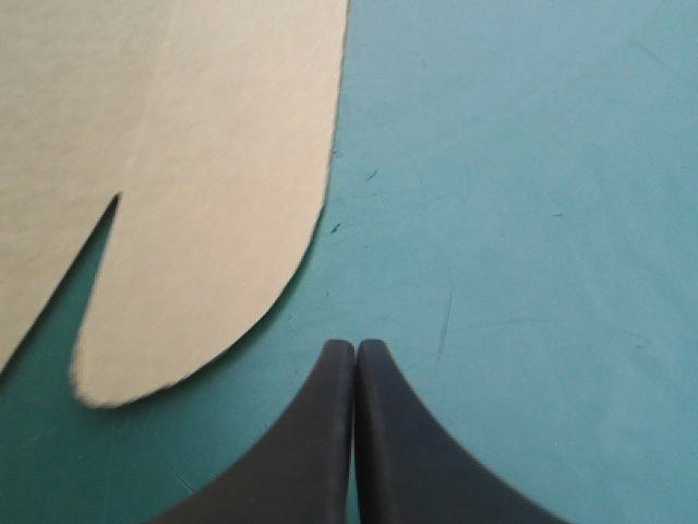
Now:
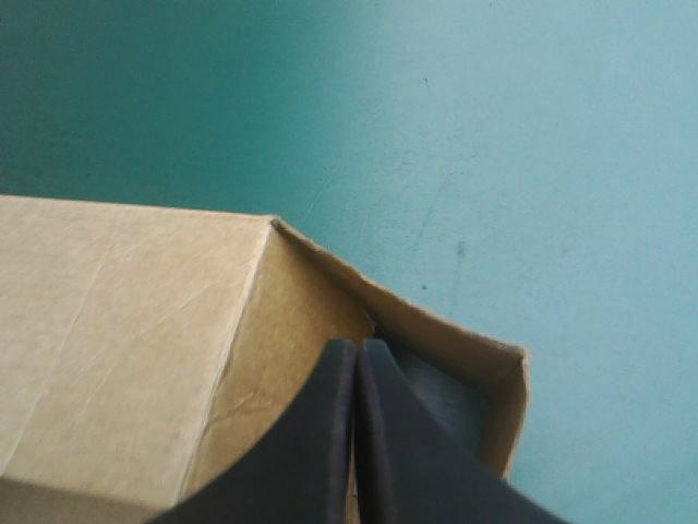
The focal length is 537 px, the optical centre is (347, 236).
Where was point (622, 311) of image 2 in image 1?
out of view
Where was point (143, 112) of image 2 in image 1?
out of view
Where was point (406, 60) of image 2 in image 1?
out of view
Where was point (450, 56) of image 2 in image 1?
out of view
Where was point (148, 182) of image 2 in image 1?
out of view
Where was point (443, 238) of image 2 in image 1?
out of view
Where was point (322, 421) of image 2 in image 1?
on the gripper
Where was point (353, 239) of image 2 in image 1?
out of view
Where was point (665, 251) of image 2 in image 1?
out of view
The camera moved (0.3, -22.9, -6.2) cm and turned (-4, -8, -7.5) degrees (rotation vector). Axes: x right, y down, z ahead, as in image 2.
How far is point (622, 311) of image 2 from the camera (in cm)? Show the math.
Match in image 1: out of view, so can't triangulate
Depth ≈ 34.6 cm
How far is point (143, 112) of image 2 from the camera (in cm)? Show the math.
Match in image 1: out of view, so can't triangulate
Depth ≈ 45.8 cm
